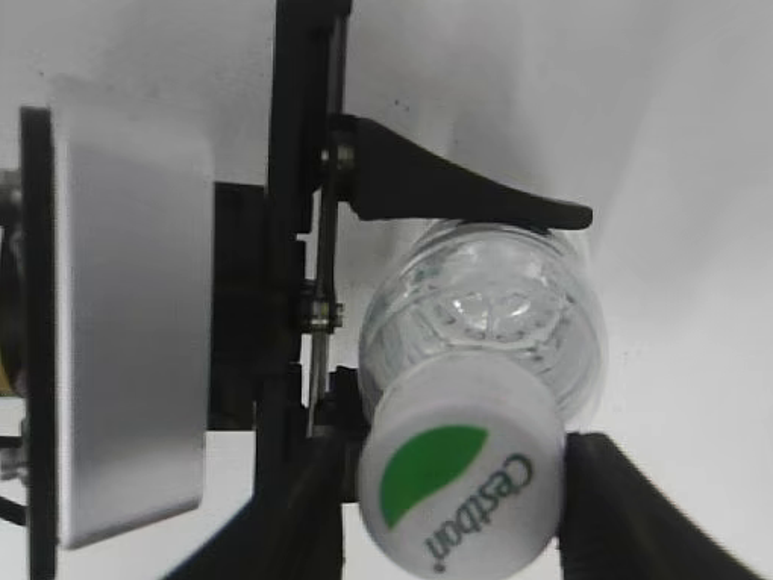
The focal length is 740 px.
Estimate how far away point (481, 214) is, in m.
0.20
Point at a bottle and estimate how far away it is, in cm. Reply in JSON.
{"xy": [479, 432], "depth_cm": 10.6}
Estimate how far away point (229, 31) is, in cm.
25.2
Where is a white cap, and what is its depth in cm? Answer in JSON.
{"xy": [460, 477], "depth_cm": 10.8}
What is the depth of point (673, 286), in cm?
26.5
